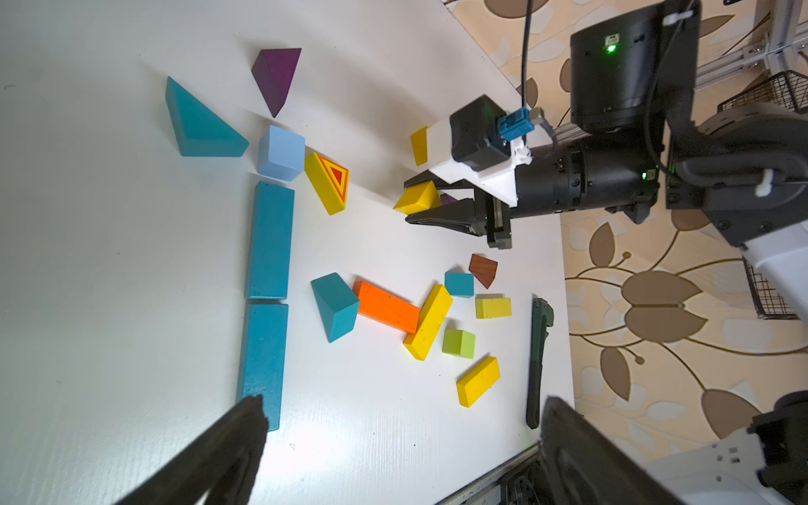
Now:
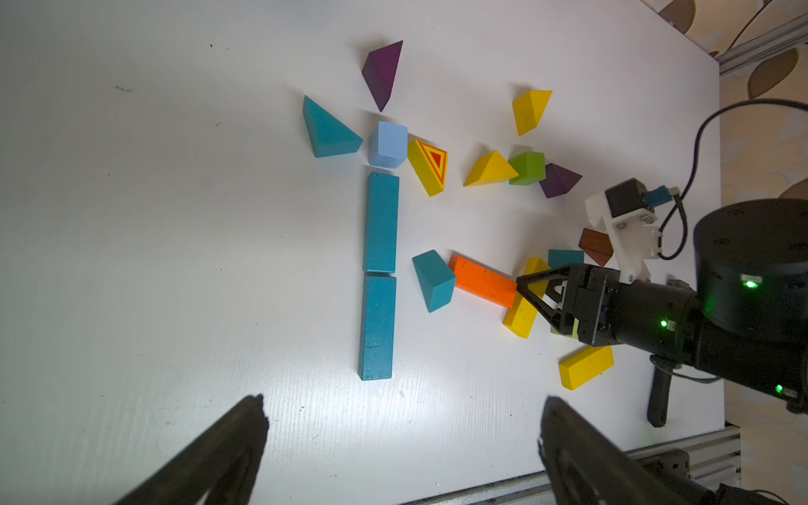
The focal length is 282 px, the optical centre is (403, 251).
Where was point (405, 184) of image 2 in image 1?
[301, 199]
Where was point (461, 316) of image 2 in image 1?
[362, 344]
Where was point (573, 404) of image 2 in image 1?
[470, 421]
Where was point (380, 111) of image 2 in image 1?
[273, 117]
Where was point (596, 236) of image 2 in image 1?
[482, 261]
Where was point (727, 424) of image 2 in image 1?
hidden
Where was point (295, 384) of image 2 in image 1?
[128, 465]
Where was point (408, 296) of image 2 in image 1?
[304, 326]
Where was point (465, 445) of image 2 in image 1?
[368, 491]
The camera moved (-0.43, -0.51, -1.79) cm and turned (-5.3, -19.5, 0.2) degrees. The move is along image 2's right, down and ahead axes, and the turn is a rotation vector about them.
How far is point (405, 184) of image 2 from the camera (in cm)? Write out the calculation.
Match in image 1: (301, 199)
Lens distortion: small
Without the rotation = (301, 199) rotated by (5.3, 19.5, -0.2) degrees = (400, 175)
Disparity in y = 175 - 184 = -9 px, too small to triangulate
Depth by eye ≈ 29.7 cm
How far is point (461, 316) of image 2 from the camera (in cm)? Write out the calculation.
Match in image 1: (362, 344)
Lens distortion: small
Without the rotation = (362, 344) rotated by (5.3, 19.5, -0.2) degrees = (459, 316)
Disparity in x = 459 - 461 = -2 px, too small to triangulate
Depth by eye ≈ 31.7 cm
